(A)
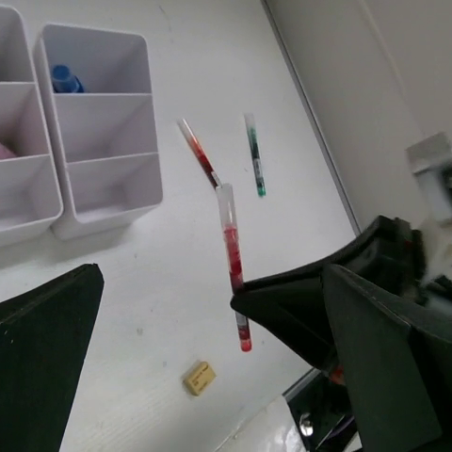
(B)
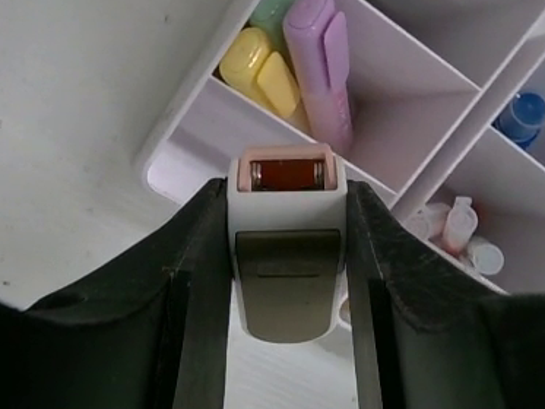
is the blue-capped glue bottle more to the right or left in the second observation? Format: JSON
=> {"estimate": "right"}
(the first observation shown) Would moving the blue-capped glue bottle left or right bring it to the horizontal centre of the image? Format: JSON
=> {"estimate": "right"}
